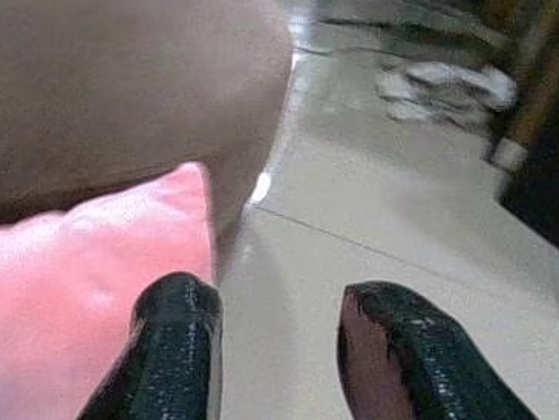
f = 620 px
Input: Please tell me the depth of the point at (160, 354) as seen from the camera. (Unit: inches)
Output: 2.7 in
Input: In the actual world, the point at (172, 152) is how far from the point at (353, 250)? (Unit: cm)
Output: 56.4 cm
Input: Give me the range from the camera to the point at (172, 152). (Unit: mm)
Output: 512 mm
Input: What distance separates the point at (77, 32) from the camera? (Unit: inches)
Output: 21.1 in
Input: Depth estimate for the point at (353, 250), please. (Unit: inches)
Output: 40.3 in
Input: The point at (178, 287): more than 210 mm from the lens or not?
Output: no
